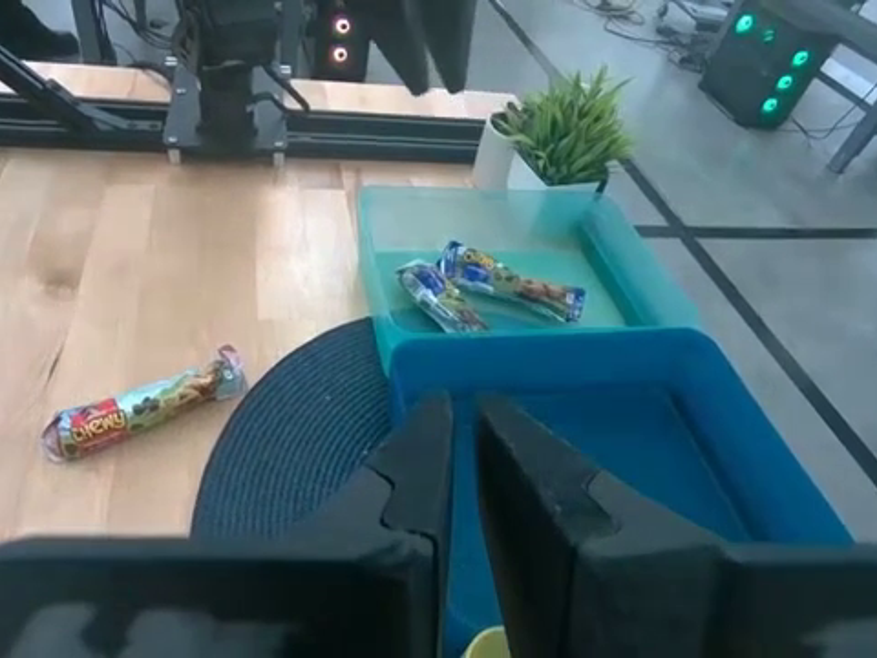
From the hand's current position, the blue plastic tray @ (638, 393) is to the right.
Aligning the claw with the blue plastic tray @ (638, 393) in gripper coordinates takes 7.4 in right and 6.9 in down.
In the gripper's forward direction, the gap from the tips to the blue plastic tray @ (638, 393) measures 13.9 in.
